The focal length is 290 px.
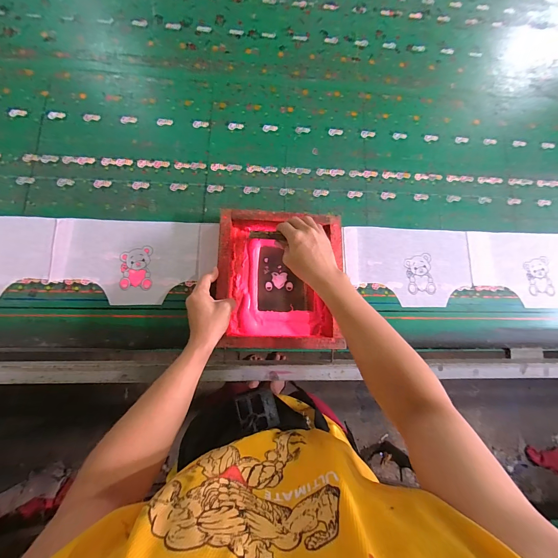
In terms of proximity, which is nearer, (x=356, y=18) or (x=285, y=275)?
(x=285, y=275)

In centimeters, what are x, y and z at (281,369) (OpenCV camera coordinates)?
(0.6, 17.9, 56.1)

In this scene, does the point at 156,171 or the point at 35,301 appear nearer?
the point at 35,301

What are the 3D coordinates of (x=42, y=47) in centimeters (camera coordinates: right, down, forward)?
(-52.2, -50.9, 62.8)

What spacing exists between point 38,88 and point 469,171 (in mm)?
967

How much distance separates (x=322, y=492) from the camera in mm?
281

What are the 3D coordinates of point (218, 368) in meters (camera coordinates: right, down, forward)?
(-0.116, 0.171, 0.547)

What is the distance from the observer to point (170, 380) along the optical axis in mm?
425

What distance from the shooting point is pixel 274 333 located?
564mm

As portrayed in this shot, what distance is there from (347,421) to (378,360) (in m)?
1.15

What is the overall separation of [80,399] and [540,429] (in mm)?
2347

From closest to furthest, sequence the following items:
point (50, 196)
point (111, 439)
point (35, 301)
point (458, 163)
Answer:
point (111, 439) < point (35, 301) < point (50, 196) < point (458, 163)

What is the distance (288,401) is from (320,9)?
0.93 meters

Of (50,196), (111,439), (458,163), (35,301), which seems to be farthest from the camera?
(458,163)

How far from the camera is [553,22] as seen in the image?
29.20 inches

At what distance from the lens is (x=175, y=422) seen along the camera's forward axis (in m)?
0.41

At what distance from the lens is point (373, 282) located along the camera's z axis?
59.6cm

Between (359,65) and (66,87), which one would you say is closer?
(66,87)

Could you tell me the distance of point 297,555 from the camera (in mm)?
227

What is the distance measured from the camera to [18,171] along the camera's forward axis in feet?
1.91

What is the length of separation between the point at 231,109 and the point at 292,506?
713mm

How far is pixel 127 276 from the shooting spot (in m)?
0.56

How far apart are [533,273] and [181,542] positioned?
0.78 metres
